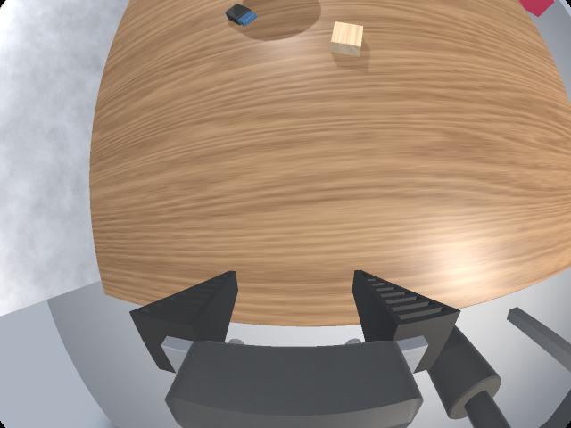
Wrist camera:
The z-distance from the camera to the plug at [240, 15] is 16.8 cm.
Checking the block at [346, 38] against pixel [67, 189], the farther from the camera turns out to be pixel [67, 189].
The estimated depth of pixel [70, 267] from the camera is 27.4 cm.
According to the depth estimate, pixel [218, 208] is 19.8 cm from the camera.
